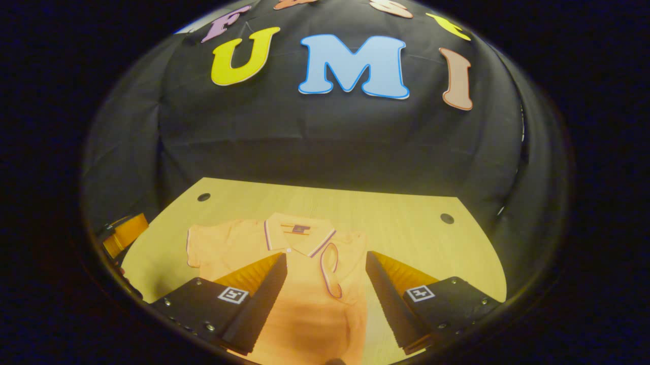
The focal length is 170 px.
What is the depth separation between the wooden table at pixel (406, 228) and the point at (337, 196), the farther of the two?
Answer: Approximately 12.7 cm.
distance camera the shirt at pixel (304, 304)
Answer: Estimated at 20.4 cm.
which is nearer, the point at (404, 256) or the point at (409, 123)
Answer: I'd say the point at (404, 256).
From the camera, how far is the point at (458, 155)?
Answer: It's about 44.7 cm away.
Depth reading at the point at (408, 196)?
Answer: Maybe 51.3 cm.
